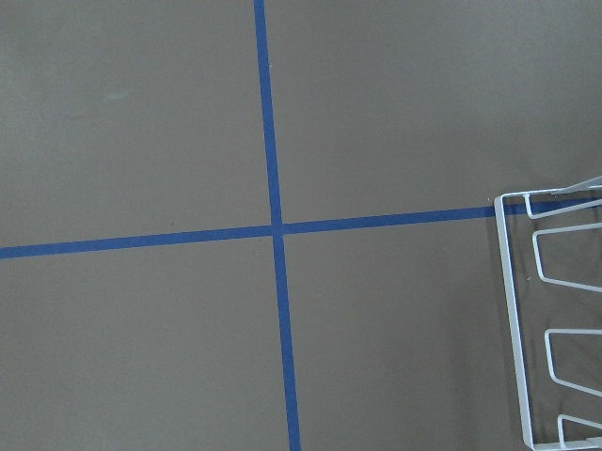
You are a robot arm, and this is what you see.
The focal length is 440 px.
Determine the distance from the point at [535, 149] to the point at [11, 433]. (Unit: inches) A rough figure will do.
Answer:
I'd say 22 inches.
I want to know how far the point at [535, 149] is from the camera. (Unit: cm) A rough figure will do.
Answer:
Maybe 42 centimetres.
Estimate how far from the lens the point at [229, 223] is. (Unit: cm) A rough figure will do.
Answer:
The point at [229, 223] sits about 41 centimetres away.
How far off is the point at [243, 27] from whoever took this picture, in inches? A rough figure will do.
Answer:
Its depth is about 17 inches.
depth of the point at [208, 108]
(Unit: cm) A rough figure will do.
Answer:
About 43 centimetres from the camera.
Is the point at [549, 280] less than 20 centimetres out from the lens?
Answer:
No.
